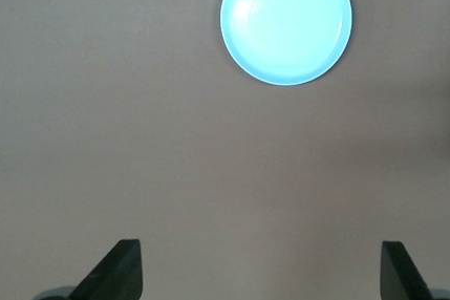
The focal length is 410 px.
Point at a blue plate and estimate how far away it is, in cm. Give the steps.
Location: (286, 3)
Edges: (221, 18), (350, 18)
Size in the image = 350 - 221 = 129 px
Physical size: about 18.3 cm
Depth = focal length * physical size / size in the image = 410 * 18.3 / 129 = 58.2 cm
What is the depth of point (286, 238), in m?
0.652
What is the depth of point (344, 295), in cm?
66.6
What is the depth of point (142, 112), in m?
0.622
